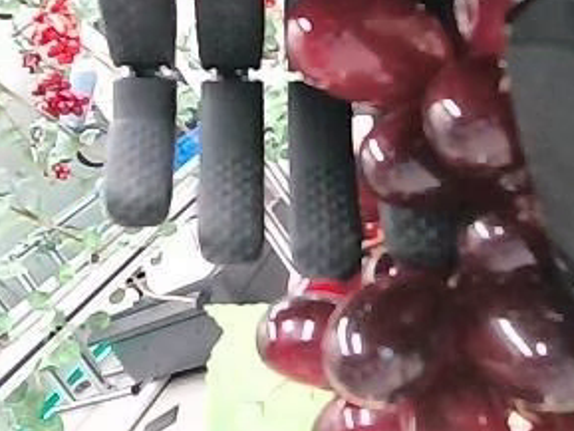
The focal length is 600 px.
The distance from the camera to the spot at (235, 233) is 5.1 in.
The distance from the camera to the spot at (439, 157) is 4.0 in.
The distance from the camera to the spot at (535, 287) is 3.8 in.
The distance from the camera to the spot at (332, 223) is 4.7 in.
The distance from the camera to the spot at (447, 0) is 3.9 in.
